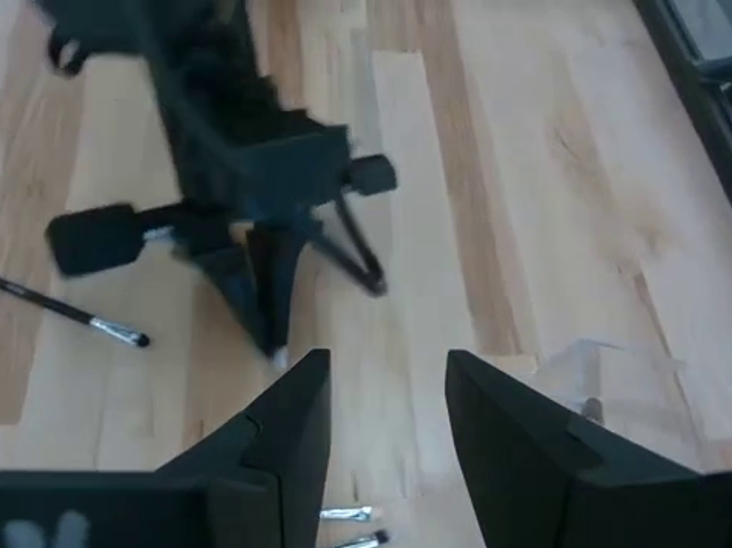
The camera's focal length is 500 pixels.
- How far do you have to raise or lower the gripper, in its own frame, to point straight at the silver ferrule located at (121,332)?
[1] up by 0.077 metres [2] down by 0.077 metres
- [2]
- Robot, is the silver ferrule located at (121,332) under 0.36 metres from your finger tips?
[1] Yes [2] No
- [1]
